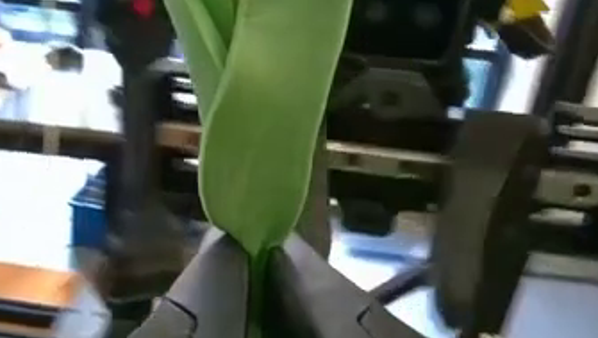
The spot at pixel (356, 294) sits 7.8 cm from the camera.
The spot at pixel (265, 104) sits 9.7 cm from the camera.
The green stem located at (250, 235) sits 9.7 cm from the camera.
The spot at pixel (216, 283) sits 7.8 cm from the camera.
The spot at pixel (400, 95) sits 20.8 cm from the camera.
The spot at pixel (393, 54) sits 20.5 cm from the camera.
